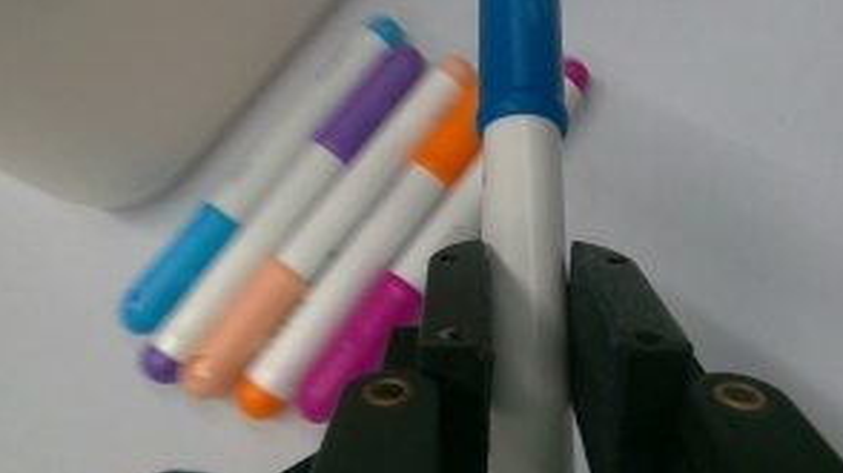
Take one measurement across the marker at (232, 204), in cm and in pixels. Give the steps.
Real size ≈ 13.4 cm
Opposite edges: (126, 327), (390, 21)
Size in pixels = √((390 − 126)² + (327 − 21)²) = 404 px
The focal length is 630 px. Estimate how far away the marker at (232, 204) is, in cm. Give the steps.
Distance = focal length × real size / size in pixels = 630 × 13.4 / 404 = 20.9 cm
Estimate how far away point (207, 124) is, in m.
0.22
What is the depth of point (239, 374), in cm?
18.6
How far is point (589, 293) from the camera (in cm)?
8.8
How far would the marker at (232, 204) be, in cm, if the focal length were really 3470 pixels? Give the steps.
Distance = focal length × real size / size in pixels = 3470 × 13.4 / 404 = 115.1 cm
